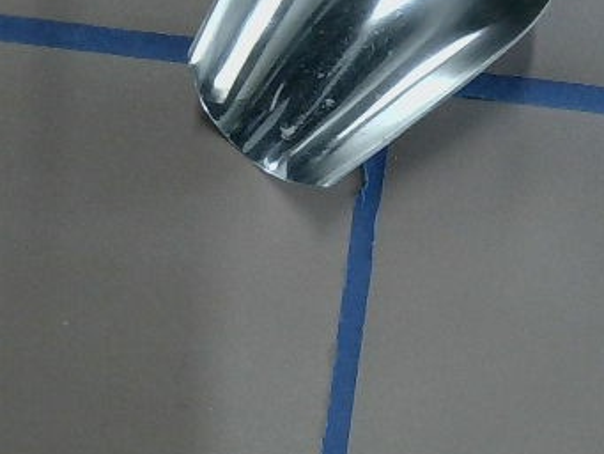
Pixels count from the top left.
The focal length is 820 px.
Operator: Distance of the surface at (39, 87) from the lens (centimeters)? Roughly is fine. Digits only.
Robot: 32
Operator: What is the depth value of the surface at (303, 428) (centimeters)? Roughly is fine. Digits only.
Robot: 32
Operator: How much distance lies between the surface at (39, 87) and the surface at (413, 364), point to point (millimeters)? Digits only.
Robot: 181
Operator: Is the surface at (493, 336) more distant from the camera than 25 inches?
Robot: No.
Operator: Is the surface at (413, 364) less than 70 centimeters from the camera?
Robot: Yes.
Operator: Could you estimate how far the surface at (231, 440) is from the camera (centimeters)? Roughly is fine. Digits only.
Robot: 32
